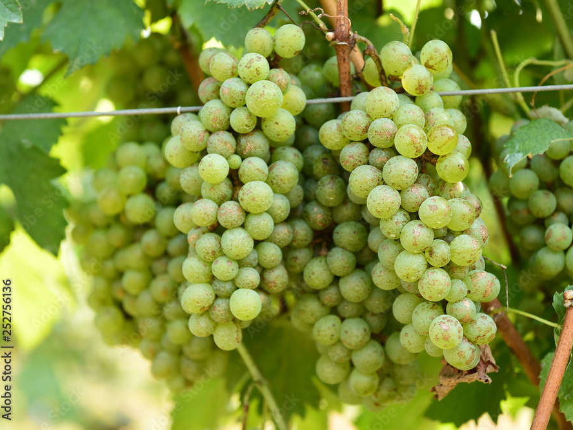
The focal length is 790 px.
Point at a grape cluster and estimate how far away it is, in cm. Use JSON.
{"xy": [141, 264], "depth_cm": 44.7}
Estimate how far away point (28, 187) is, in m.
0.472
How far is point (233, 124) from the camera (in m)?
0.357
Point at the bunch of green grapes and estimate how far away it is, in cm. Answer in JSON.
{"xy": [392, 234], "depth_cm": 33.7}
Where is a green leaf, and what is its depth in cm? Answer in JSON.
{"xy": [534, 140], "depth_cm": 37.5}
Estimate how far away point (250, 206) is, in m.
0.351
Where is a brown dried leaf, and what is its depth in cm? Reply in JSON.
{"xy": [465, 376], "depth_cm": 34.5}
